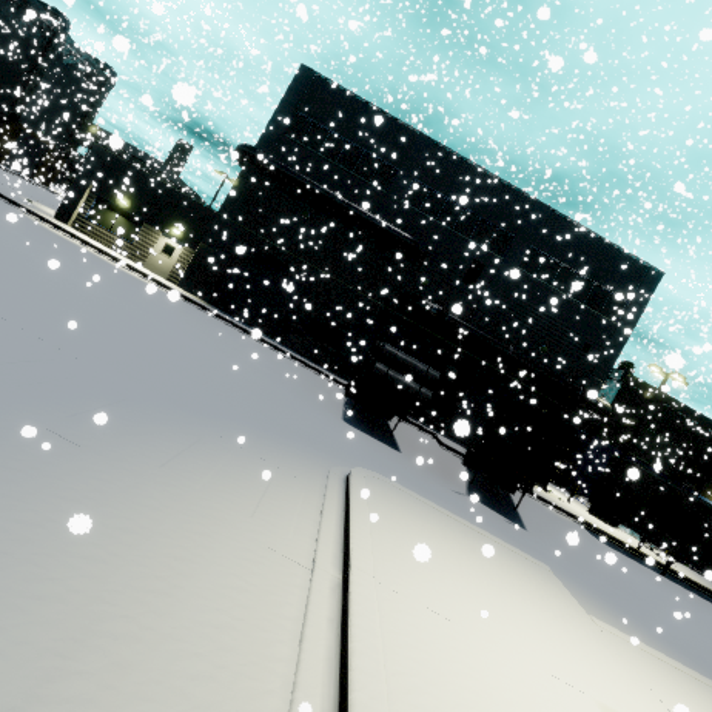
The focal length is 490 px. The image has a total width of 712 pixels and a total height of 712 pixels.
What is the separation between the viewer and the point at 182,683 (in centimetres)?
372

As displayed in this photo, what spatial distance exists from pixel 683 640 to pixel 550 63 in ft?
48.8

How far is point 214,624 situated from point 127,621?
0.79m

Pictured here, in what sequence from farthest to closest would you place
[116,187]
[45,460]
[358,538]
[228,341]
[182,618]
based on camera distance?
1. [116,187]
2. [228,341]
3. [358,538]
4. [45,460]
5. [182,618]

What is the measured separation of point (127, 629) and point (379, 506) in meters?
5.87

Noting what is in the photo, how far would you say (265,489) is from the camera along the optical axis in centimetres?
798

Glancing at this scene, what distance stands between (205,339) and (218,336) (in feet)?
7.75

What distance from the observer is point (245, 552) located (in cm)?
588

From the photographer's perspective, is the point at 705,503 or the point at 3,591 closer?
the point at 3,591

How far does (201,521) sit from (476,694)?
3500 millimetres

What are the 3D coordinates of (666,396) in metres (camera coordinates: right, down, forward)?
(24.97, 3.17, 39.06)

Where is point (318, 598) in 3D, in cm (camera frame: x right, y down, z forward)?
(-41, 267, 559)

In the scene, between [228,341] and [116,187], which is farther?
[116,187]

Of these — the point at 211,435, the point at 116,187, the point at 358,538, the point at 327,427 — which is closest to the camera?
the point at 358,538

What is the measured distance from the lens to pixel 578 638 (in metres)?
8.20

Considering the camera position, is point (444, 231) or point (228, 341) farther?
point (444, 231)

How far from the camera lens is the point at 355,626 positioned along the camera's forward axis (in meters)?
5.00

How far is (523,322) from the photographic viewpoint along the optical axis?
29327mm

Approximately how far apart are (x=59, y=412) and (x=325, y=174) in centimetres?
2496

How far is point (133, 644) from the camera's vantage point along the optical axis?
151 inches

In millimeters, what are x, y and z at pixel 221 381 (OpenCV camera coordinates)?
(-3604, 638, 13394)

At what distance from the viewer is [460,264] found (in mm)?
29130

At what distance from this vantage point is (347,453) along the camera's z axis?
43.2 ft
